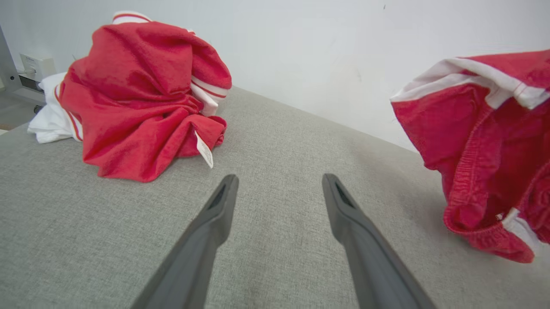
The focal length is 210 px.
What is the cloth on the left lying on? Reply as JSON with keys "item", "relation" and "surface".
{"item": "red and white cloth", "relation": "on", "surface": "grey fabric-like surface"}
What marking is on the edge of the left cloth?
White stripes
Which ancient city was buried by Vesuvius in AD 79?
Pompeii
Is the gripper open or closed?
Open
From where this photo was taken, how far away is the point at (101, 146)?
The camera is 0.176 metres from the point at (101, 146).
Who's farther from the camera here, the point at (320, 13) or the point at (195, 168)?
Looks like the point at (320, 13).
